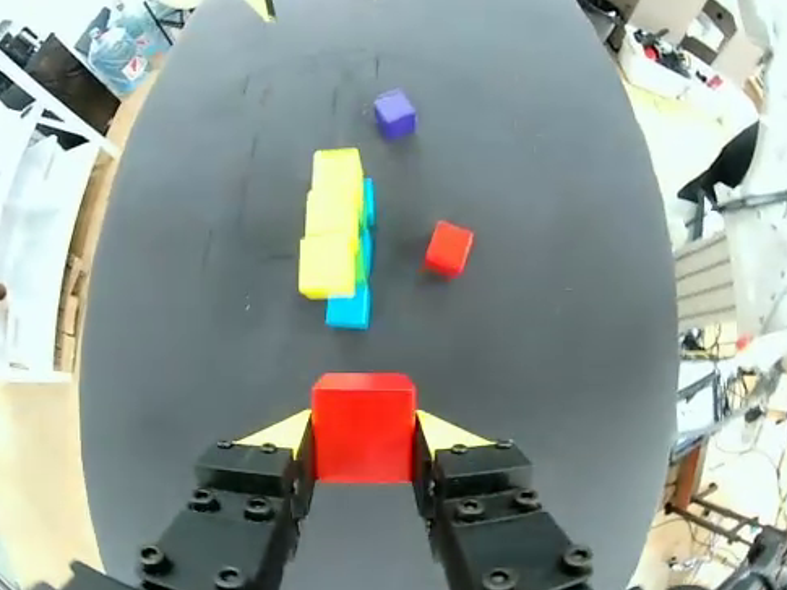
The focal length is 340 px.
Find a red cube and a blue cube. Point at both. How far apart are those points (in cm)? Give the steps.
Red cube: at (450, 242), depth ~ 26.0 cm
Blue cube: at (344, 312), depth ~ 25.8 cm
Offset in the image plane ~ 9.8 cm
Depth offset = 26.0 - 25.8 = 0.2 cm
Total distance = sqrt(offset in the image plane**2 + depth offset**2) = sqrt(9.8**2 + 0.2**2) = 9.8 cm
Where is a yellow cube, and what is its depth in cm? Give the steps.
Pixel: (323, 271)
Edges: (327, 234), (327, 297)
Apparent size = 297 - 234 = 63 px
Actual size ~ 3.9 cm
Depth = focal length * actual size / apparent size = 340 * 3.9 / 63 = 21.0 cm
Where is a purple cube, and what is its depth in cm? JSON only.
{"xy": [396, 115], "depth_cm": 28.8}
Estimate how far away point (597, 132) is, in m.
0.296
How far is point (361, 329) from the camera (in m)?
0.285
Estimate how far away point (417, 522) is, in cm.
24.6
